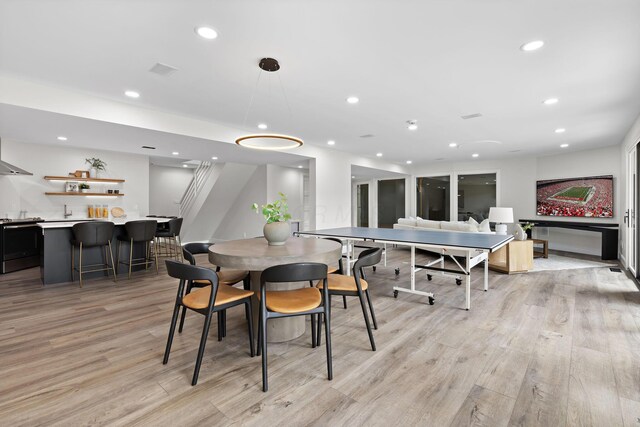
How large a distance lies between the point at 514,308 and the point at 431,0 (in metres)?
3.27

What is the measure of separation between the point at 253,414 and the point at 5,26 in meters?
3.33

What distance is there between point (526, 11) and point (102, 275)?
6.29 metres

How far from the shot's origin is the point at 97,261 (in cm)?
497

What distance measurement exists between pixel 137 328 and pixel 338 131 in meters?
4.25

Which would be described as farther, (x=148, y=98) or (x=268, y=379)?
(x=148, y=98)

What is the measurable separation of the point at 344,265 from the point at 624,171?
235 inches

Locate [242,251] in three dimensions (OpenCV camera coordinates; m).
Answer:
(-0.64, 0.31, 2.51)

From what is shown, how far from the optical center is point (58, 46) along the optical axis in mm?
2631

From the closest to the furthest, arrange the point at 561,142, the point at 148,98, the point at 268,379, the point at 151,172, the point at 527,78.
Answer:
the point at 268,379 → the point at 527,78 → the point at 148,98 → the point at 561,142 → the point at 151,172

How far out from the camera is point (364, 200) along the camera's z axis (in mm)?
11891

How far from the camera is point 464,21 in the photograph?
2277 mm

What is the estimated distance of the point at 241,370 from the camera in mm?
2217

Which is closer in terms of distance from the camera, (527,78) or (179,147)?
(527,78)

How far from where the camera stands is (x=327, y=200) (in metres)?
7.11

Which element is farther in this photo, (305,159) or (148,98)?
(305,159)

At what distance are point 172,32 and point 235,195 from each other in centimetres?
688

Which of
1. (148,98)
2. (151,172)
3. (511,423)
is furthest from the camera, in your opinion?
(151,172)

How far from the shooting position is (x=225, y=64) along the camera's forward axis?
9.72 feet

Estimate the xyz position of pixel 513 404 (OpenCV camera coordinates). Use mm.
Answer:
(1162, 1147, 1837)

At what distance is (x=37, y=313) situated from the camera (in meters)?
3.34

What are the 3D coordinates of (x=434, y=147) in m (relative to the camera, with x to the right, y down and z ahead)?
(2.67, -1.54, 7.12)

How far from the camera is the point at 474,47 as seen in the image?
2.65 meters
